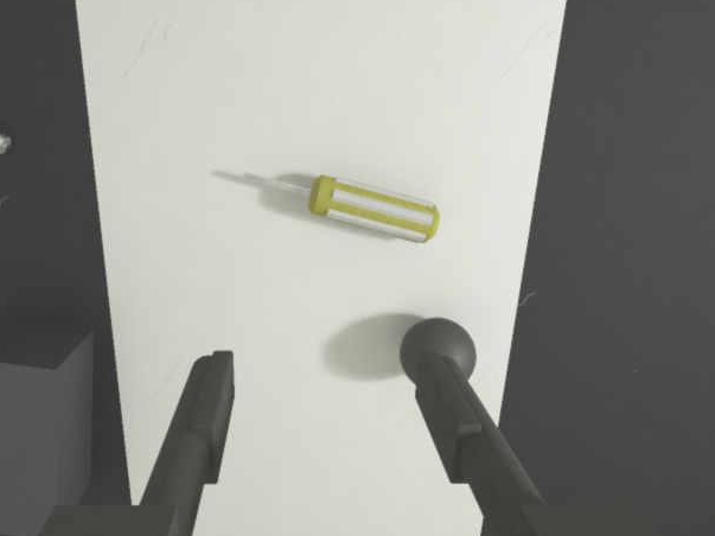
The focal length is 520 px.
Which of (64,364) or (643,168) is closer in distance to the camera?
(64,364)

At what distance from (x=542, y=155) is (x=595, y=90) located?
38 millimetres

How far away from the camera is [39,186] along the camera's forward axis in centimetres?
25.7

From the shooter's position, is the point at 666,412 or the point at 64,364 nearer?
the point at 64,364

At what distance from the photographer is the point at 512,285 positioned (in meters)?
0.298

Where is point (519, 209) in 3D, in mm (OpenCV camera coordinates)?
(83, -31, 284)

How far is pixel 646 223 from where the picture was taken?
0.294 metres

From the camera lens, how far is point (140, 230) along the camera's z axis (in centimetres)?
26.9

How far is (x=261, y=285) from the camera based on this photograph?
0.285 metres

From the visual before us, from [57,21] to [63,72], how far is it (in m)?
0.023

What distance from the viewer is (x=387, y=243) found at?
284 mm

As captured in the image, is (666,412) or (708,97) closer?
(708,97)

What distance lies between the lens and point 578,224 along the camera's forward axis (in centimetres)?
29.0

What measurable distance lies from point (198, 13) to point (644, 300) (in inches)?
10.95

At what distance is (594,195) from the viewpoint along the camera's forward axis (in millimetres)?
286

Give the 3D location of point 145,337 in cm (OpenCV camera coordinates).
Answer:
(-12.2, 4.0, 28.9)

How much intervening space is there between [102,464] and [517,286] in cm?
27.3
